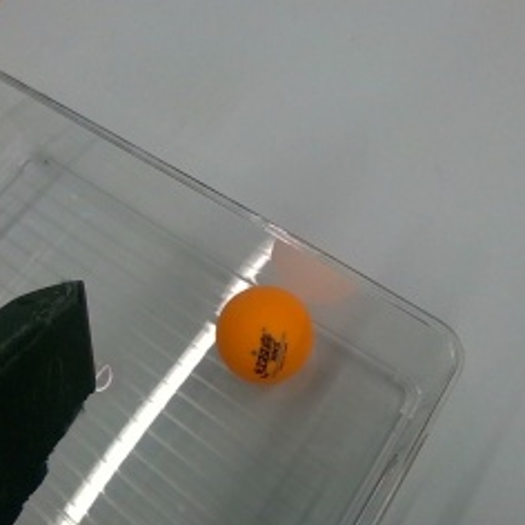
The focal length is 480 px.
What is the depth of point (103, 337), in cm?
23.8
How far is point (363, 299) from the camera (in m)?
0.234
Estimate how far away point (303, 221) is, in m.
0.254
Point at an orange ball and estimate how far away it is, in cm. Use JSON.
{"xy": [263, 325], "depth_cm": 18.5}
